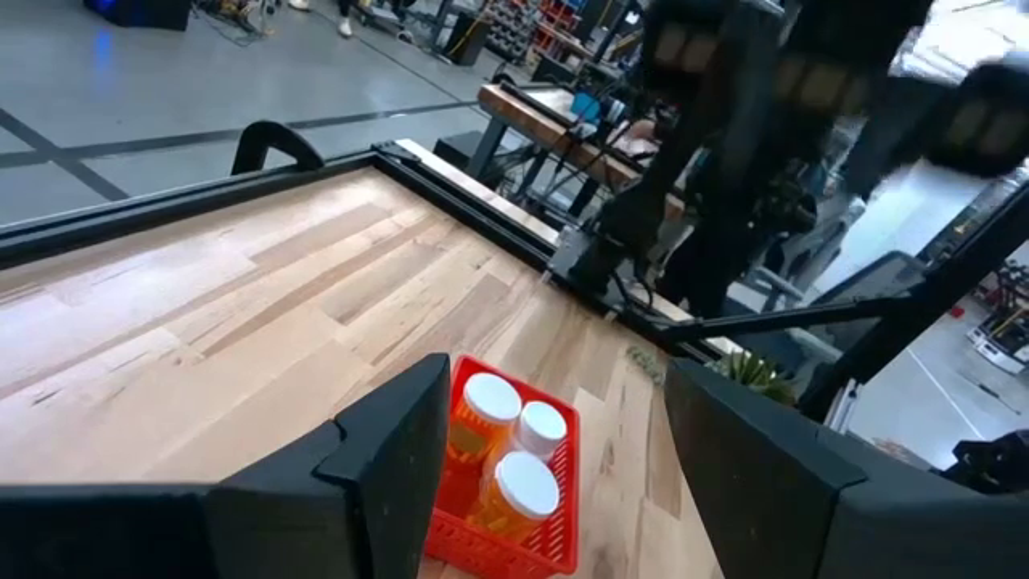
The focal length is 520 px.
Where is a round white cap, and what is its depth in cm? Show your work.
Location: (541, 423)
Edges: (520, 419), (561, 439)
Apparent size = √((561 − 520)² + (439 − 419)²) = 46 px
True size ≈ 3.4 cm
Distance from the camera = focal length × true size / apparent size = 520 × 3.4 / 46 = 38.4 cm
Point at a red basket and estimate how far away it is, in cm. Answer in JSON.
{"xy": [476, 552], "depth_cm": 31.8}
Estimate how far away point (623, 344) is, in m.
0.712
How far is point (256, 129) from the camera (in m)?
0.622
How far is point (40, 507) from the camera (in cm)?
3.4
